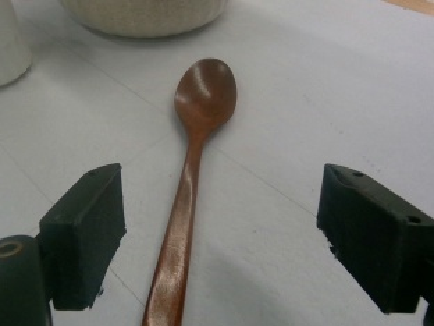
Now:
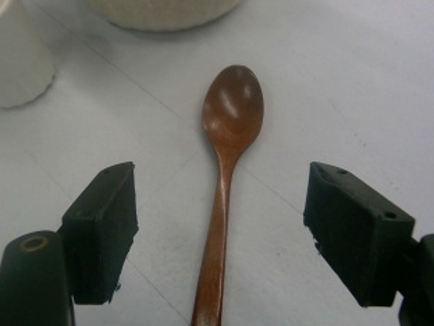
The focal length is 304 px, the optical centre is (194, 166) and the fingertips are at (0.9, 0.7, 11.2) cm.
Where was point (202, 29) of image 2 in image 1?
[180, 39]
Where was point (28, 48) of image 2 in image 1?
[4, 27]
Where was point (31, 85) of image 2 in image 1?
[2, 69]
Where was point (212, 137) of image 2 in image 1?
[183, 118]
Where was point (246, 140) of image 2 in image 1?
[218, 122]
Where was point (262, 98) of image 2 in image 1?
[235, 88]
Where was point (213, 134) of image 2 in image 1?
[184, 115]
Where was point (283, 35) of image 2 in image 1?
[256, 46]
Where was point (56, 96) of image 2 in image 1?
[29, 85]
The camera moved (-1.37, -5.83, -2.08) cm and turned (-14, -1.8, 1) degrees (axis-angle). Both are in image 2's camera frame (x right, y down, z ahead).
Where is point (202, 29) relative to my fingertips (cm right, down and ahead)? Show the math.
In image 1: (180, 39)
Lens distortion: small
Corrected for the turn = (180, 39) rotated by (14, 1.8, -1) degrees = (185, -60)
Shift in y = -60 - 29 = -89 px
Pixels from centre = -60 - 166 = -226 px
Depth = (focal length × move down - pixels from centre × move ahead) / shift = (304 × (-5.83) - (-226) × (-2.08)) / (-89) = (-1772.32 - 470.08) / (-89) = -2242.4 / (-89) = 25.2 cm
Right of the camera = (x - centre x) × depth / focal length = (202 - 194) × 25.2 / 304 = 0.7 cm
Down from the camera = (y - centre y) × depth / focal length = (29 - 166) × 25.2 / 304 = -11.4 cm
From the fingertips = (right, down, depth) - fingertips = (0.7, -11.4, 25.2) - (0.9, 0.7, 11.2) = (-0.2, -12.1, 14.0) cm
Between the fingers? no
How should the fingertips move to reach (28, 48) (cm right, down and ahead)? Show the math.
In image 1: (4, 27)
Lens distortion: small
Corrected for the turn = (4, 27) rotated by (14, 1.8, -1) degrees = (-15, -68)
Shift in y = -68 - 48 = -116 px
Pixels from centre = -68 - 166 = -234 px
Depth = (focal length × move down - pixels from centre × move ahead) / shift = (304 × (-5.83) - (-234) × (-2.08)) / (-116) = (-1772.32 - 486.72) / (-116) = -2259.04 / (-116) = 19.5 cm
Right of the camera ≈ -10.8 cm
Down from the camera ≈ -7.7 cm
From the fingertips = (right, down, depth) - fingertips = (-10.8, -7.7, 19.5) - (0.9, 0.7, 11.2) = (-11.7, -8.4, 8.3) cm
Between the fingers? no
